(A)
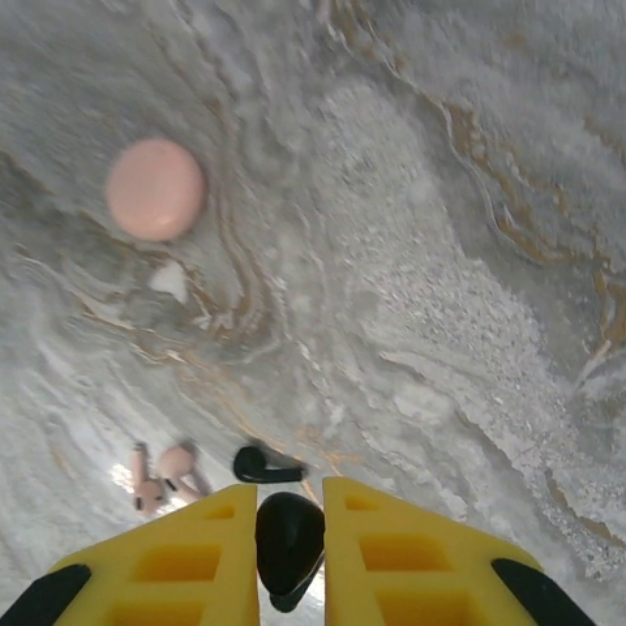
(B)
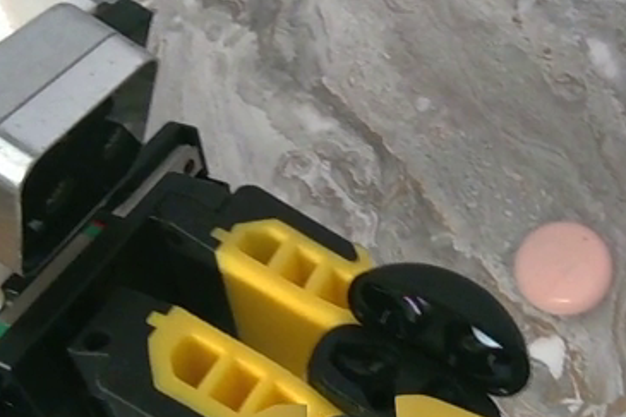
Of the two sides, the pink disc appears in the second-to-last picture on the left.
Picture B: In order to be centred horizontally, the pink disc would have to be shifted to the left.
